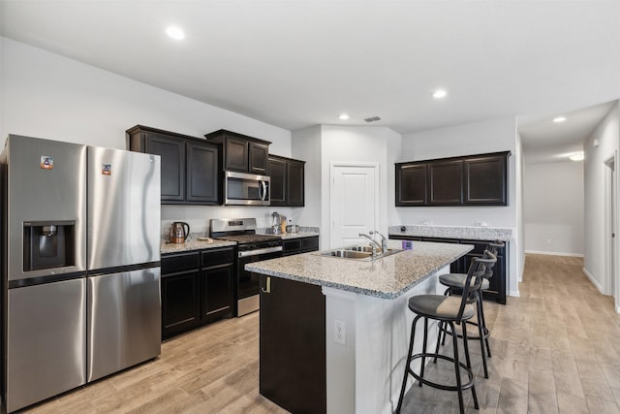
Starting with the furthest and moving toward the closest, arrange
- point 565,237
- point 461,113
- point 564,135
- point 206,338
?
point 565,237 → point 564,135 → point 461,113 → point 206,338

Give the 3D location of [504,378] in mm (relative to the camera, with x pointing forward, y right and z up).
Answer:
(2326, 1502, -1326)

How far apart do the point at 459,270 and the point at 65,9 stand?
511 cm

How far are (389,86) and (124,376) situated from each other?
3.78 metres

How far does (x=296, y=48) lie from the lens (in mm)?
2637

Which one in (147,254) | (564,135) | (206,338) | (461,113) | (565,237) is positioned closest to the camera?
(147,254)

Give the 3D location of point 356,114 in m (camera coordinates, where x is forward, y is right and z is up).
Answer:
(4.48, 0.70, 1.37)

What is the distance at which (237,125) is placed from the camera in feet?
14.7

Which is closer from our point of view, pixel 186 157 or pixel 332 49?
pixel 332 49

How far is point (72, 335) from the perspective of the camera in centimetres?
216

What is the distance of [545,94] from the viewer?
364 cm

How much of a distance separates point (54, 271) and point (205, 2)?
213 cm

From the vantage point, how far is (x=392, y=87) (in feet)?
11.4

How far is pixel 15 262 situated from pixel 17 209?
34 cm

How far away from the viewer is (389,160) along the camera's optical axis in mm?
5254

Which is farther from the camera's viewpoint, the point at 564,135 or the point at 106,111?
the point at 564,135

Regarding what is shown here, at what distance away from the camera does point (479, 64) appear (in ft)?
9.51

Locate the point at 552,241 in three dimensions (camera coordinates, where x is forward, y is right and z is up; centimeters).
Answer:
(843, 680, -98)

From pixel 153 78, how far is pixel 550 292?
627 centimetres

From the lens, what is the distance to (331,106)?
410 centimetres

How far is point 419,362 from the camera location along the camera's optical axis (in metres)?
2.46

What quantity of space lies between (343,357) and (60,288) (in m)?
2.01

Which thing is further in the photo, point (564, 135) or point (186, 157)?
point (564, 135)
